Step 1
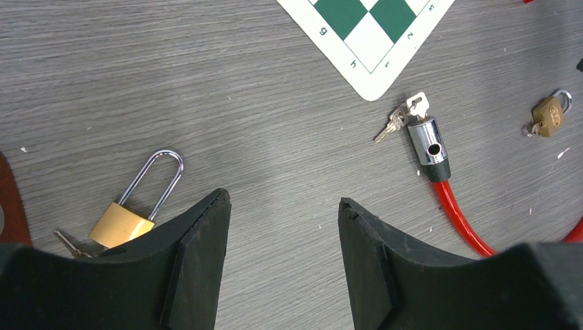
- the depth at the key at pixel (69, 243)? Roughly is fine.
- 19 cm
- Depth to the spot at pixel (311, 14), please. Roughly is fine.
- 24 cm
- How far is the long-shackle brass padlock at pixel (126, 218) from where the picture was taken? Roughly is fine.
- 19 cm
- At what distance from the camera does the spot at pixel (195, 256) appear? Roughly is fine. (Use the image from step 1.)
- 9 cm
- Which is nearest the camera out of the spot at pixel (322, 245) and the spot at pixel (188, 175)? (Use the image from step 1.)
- the spot at pixel (188, 175)
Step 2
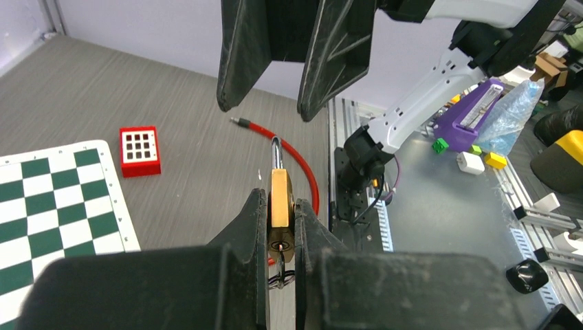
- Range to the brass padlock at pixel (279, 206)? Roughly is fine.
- 13 cm
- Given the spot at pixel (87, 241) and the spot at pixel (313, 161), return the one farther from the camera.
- the spot at pixel (313, 161)
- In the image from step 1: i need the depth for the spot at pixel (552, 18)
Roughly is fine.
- 34 cm
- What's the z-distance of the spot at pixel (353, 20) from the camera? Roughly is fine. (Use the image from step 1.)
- 25 cm
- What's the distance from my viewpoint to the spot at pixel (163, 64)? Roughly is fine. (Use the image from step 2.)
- 76 cm
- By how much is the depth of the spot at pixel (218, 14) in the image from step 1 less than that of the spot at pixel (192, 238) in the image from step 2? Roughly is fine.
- 29 cm
